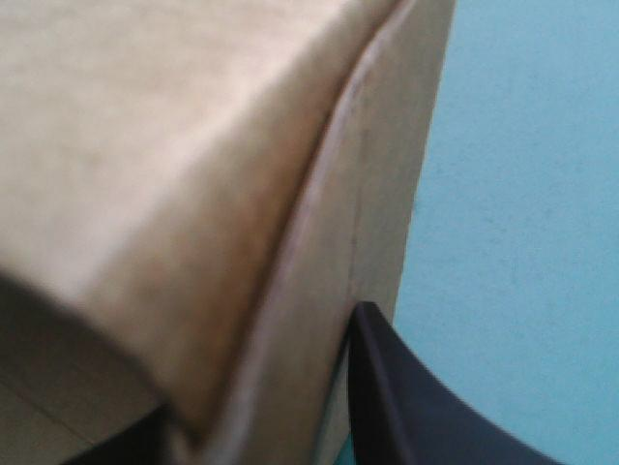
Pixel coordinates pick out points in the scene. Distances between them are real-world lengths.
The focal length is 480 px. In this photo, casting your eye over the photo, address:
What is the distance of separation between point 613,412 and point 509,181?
4.47 inches

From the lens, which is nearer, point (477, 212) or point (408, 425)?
point (408, 425)

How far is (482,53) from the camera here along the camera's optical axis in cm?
29.7

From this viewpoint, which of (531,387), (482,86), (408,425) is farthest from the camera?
(482,86)

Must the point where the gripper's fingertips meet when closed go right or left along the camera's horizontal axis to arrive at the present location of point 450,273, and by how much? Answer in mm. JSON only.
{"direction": "right", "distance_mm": 67}

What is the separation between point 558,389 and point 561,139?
131 mm

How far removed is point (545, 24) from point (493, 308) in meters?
0.191

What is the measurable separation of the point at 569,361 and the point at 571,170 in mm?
99

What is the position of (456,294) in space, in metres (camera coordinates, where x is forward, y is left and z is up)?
(0.226, -0.069, -0.039)

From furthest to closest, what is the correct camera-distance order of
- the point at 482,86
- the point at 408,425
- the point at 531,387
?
1. the point at 482,86
2. the point at 531,387
3. the point at 408,425

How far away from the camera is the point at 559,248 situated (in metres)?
0.230

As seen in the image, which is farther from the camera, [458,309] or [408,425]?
[458,309]

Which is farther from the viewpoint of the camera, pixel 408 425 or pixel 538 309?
pixel 538 309

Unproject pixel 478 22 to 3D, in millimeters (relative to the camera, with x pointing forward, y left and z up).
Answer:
(310, -109, 120)

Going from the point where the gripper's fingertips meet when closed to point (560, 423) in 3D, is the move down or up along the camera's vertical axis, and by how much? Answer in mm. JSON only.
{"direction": "down", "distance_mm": 53}

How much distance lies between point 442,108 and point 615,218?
10.6 cm

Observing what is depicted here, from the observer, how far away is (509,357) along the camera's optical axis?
0.684 ft

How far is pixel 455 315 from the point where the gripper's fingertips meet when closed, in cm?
12.0

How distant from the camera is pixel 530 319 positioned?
0.215 metres

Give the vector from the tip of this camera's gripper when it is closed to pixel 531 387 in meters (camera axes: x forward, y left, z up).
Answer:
(0.079, -0.092, -0.042)

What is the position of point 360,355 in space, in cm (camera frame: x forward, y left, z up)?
(9.8, -1.1, -3.0)

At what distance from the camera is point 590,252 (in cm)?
22.6

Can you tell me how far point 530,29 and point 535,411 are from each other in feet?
0.739

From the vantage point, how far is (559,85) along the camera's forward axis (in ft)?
0.908

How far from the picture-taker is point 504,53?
0.966 feet

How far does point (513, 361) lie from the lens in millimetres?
207

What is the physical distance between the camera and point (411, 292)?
0.229m
